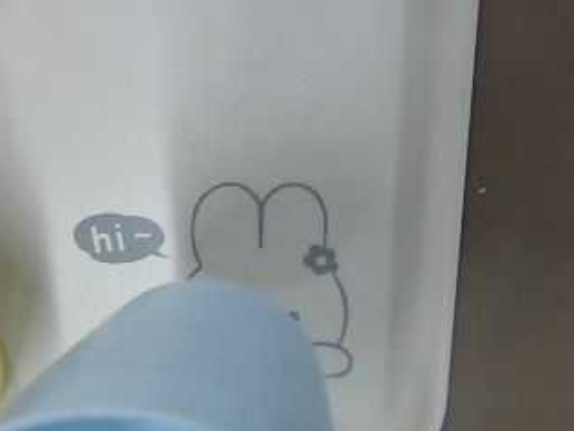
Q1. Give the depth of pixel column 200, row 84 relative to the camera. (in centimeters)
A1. 24.8 centimetres

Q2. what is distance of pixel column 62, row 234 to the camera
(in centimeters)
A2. 26.3 centimetres

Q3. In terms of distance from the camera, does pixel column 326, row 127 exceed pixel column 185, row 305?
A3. Yes

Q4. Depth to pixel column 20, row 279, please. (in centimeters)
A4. 26.7 centimetres

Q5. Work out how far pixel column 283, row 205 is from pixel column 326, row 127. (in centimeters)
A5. 2.7 centimetres

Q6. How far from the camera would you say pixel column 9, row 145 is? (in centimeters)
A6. 25.6 centimetres

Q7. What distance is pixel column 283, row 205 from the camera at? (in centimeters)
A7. 25.5 centimetres

